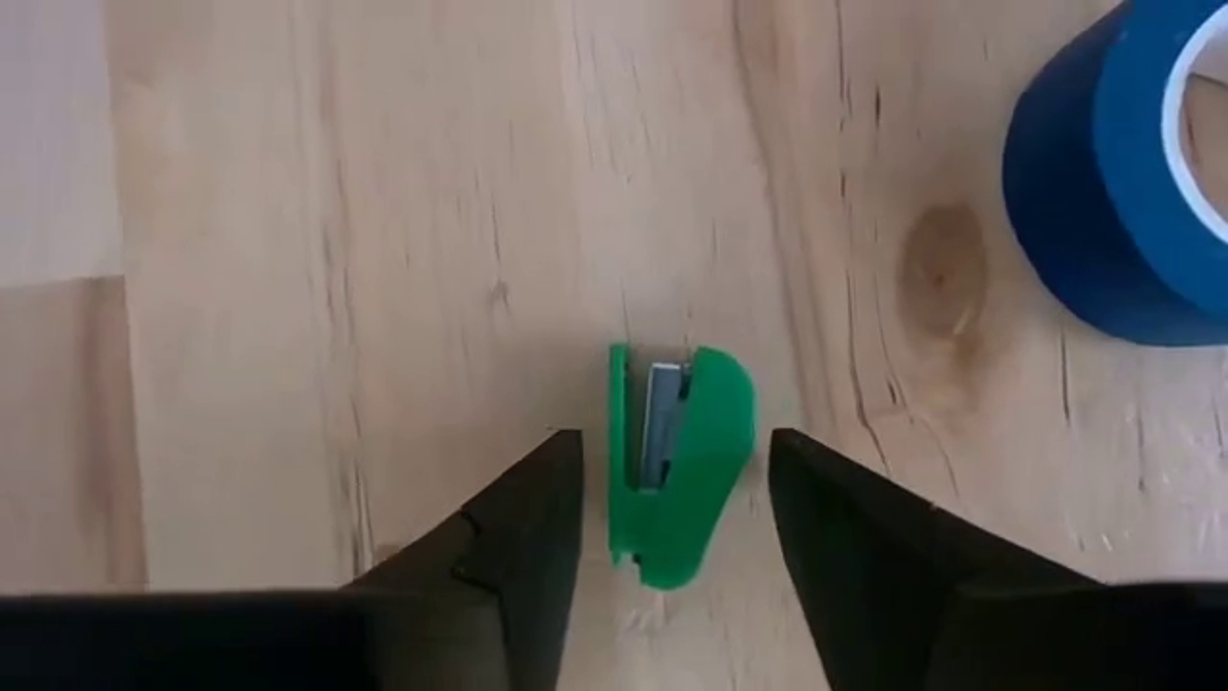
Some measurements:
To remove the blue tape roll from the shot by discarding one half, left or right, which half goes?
right
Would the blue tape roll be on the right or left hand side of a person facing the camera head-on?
left
